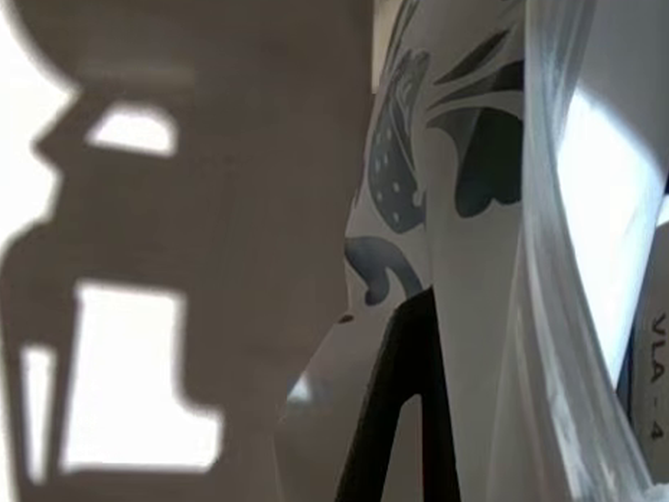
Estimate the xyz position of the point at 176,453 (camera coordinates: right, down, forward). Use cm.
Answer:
(-4.3, 5.6, 25.6)

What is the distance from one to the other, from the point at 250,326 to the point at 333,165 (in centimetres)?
5.7

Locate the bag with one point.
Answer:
(565, 104)

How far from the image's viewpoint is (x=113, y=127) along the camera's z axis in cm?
27.6

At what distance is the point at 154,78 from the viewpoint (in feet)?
0.931

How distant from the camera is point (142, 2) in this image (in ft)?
0.948

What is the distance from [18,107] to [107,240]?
0.044m

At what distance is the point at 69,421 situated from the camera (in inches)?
9.87

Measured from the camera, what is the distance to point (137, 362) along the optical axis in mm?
260

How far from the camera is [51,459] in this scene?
0.810ft

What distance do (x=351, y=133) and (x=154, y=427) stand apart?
0.354 feet

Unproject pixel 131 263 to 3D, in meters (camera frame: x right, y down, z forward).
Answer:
(-0.056, 0.004, 0.267)

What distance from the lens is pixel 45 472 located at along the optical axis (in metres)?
0.246

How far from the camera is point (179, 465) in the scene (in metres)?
0.255
